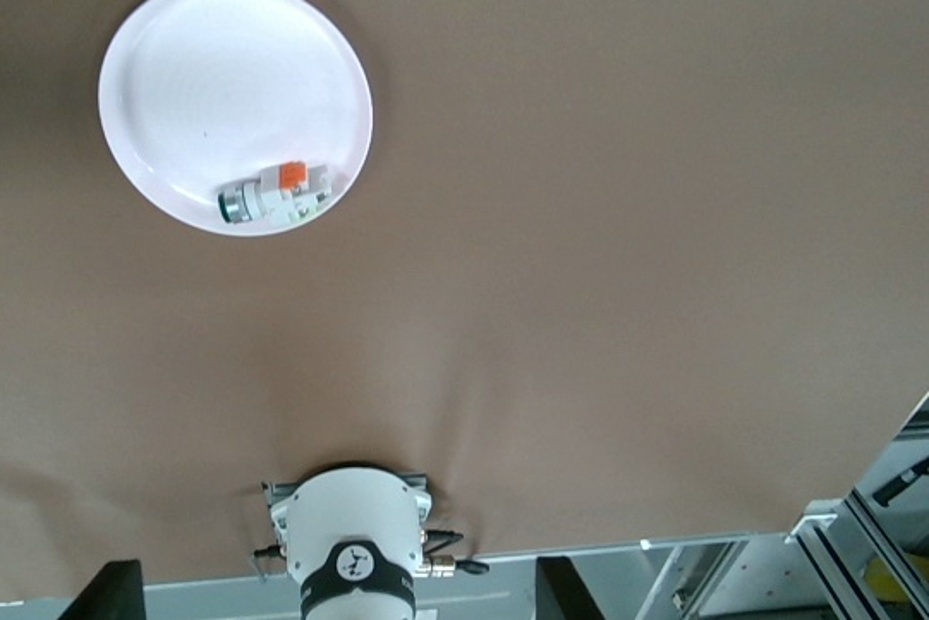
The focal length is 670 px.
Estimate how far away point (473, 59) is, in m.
0.458
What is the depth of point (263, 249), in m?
0.545
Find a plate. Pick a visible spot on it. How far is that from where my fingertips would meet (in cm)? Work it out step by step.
Where the fingertips would meet: at (339, 567), depth: about 16.4 cm
Plate: at (229, 78), depth: about 44.8 cm
Forward = object depth - fingertip depth = 44.8 - 16.4 = 28.4 cm
Right of the fingertips: about -9.3 cm
Down from the fingertips: about -22.7 cm
Straight-line distance = sqrt(forward^2 + right^2 + down^2) = sqrt(28.4^2 + (-9.3)^2 + (-22.7)^2) = 37.5 cm
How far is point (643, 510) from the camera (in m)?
0.860
